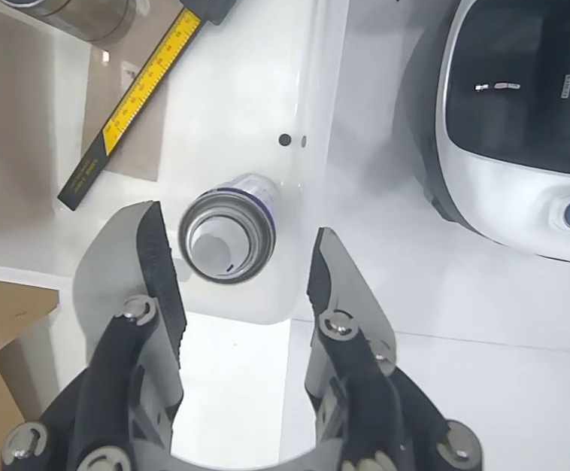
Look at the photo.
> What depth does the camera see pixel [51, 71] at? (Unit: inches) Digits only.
8.9
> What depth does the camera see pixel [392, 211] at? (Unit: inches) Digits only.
37.8
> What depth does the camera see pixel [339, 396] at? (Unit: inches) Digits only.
3.2
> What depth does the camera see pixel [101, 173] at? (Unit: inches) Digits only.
9.6
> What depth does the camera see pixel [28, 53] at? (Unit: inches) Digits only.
8.2
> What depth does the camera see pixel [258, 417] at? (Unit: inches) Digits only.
11.3
